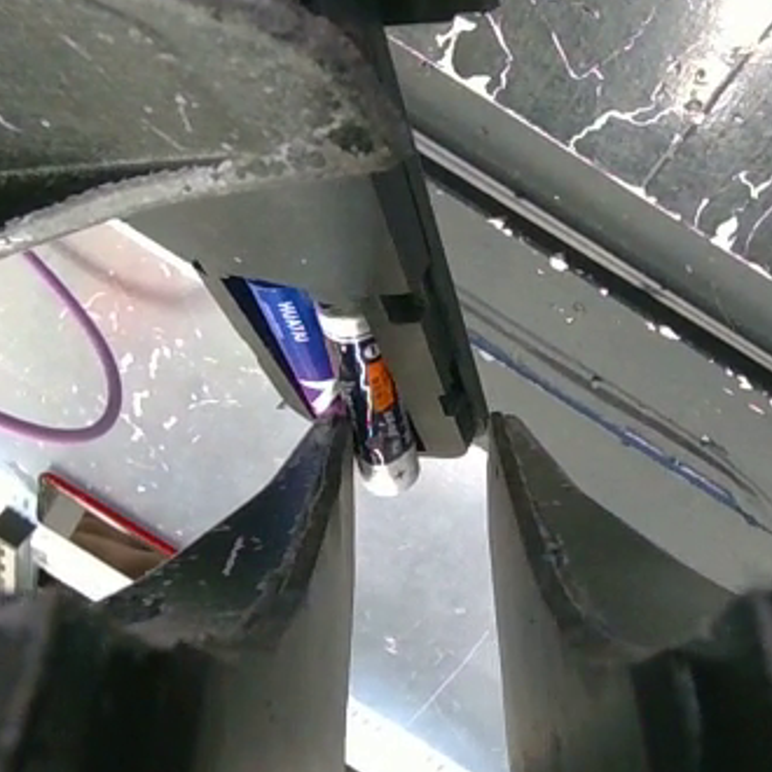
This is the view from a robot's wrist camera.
Seen from the wrist camera, the purple-blue battery is offset from the fingertips by 2.0 cm left.
